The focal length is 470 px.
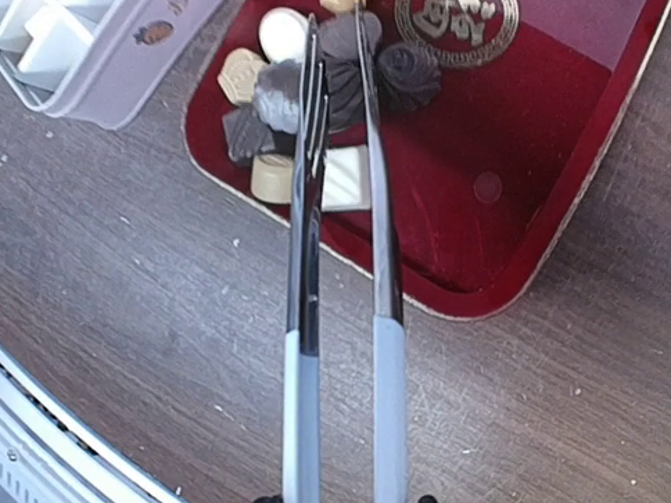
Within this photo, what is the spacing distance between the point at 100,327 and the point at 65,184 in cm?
8.7

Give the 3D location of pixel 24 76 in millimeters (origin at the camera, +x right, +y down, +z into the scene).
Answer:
(-159, -91, 194)

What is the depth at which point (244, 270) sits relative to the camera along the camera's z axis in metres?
0.220

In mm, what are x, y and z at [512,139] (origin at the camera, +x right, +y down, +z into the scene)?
(74, -47, 185)

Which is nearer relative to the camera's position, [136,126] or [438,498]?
[438,498]

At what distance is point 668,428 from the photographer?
0.173 m

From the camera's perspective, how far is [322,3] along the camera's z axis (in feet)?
0.610

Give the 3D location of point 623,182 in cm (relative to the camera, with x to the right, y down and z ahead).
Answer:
(12.3, -3.0, 17.5)

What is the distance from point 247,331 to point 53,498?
8.76 inches

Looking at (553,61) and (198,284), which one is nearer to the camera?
(553,61)

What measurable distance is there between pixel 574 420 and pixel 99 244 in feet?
0.857

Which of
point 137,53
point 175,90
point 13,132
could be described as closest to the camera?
point 137,53

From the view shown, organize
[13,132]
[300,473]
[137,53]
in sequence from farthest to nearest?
[13,132] → [137,53] → [300,473]

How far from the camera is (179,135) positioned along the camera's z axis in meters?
0.225

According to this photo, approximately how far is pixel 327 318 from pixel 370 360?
0.027 metres

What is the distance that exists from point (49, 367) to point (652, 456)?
0.351 m

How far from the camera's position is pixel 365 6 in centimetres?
19.3

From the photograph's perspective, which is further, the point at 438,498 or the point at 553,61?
the point at 438,498

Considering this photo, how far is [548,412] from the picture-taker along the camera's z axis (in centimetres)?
18.8

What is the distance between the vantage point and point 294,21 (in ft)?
0.627

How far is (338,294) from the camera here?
0.686 ft

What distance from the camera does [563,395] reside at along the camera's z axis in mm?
186

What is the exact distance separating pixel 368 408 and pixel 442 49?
164mm
